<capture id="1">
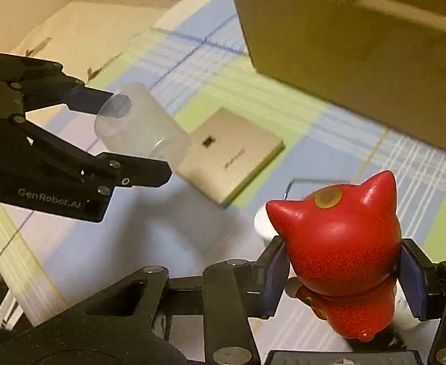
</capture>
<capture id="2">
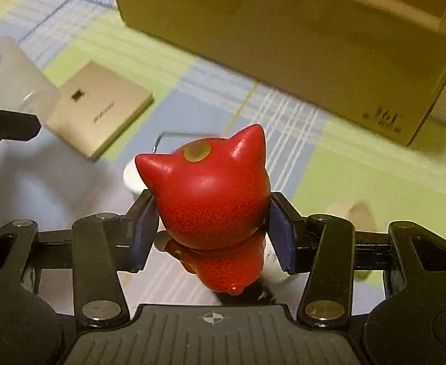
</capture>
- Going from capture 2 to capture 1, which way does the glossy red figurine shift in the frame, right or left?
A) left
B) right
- B) right
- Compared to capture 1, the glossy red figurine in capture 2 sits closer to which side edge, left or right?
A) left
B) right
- A) left
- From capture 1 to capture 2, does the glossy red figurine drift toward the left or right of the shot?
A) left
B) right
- A) left
